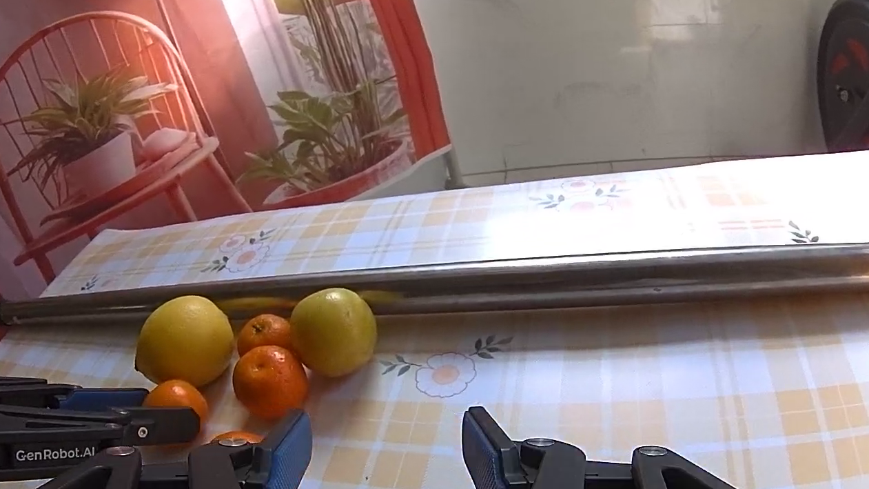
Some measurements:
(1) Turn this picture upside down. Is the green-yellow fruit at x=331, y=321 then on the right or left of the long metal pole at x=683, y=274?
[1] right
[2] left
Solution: [1] right
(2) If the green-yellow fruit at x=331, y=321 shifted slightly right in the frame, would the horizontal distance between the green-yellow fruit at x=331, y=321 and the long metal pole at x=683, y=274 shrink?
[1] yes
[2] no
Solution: [1] yes
